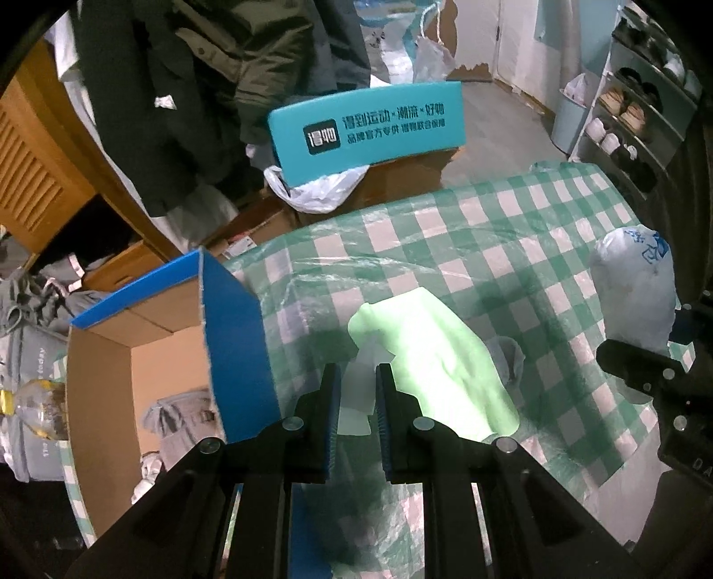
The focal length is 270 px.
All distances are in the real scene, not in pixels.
- Tell me how far it is between the spot at (194, 92) and the spot at (354, 92).
- approx. 10.3 inches
- what is distance of the open blue cardboard box @ (235, 348) to the camera
- approx. 7.5 inches
- Distance from camera: which is greater, the spot at (313, 73) or the light green soft sheet @ (445, 356)?
- the spot at (313, 73)
- Locate a teal box with one point.
- (369, 129)
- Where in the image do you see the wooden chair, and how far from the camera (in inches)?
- can't see any wooden chair
